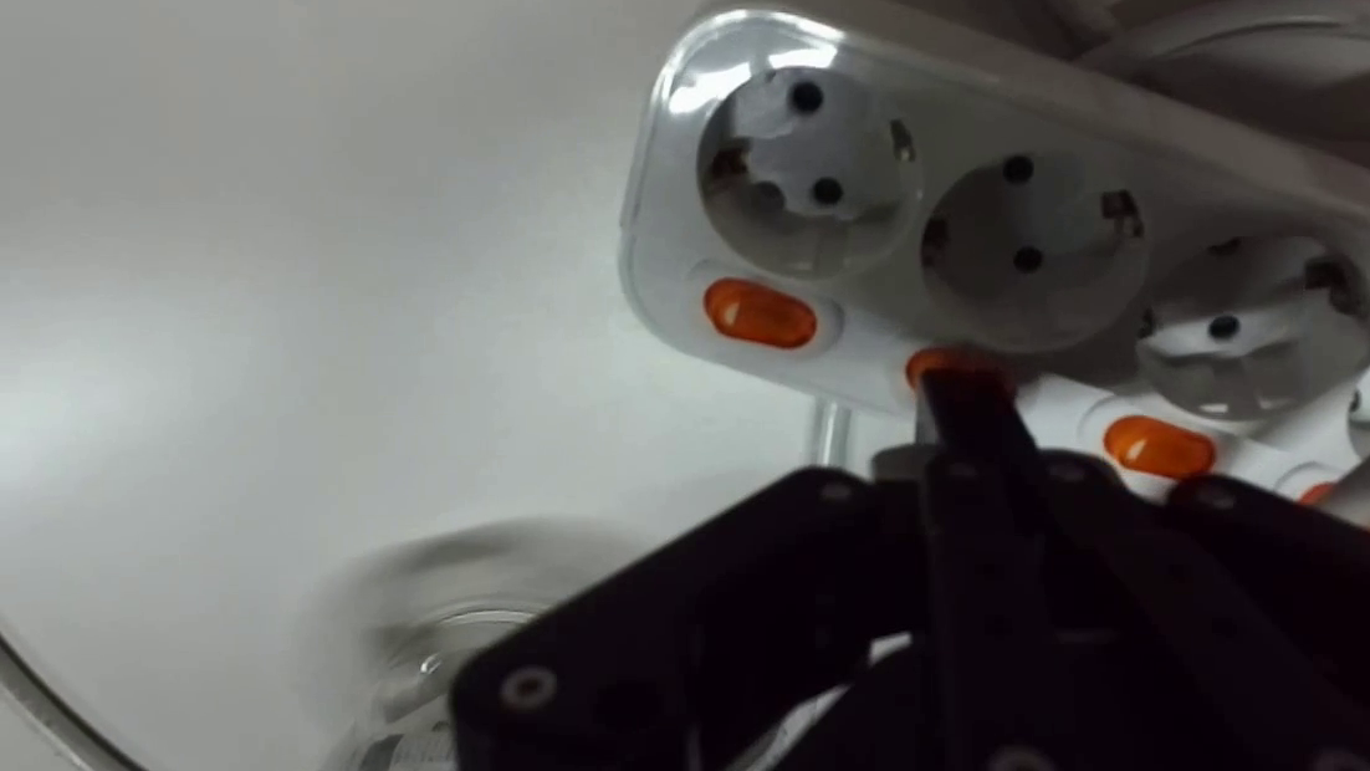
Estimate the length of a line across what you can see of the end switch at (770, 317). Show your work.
Real size: about 2.3 cm
Edges: (703, 300), (817, 330)
Size in pixels = sqrt((817 - 703)^2 + (330 - 300)^2) = 118 px
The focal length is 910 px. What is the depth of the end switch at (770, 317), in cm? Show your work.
Distance from the camera = focal length * real size / size in pixels = 910 * 2.3 / 118 = 17.7 cm
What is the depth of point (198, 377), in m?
0.25
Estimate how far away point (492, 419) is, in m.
0.25
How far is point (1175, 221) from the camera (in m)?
0.16
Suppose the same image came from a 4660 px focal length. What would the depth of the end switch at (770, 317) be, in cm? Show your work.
Distance from the camera = focal length * real size / size in pixels = 4660 * 2.3 / 118 = 90.8 cm
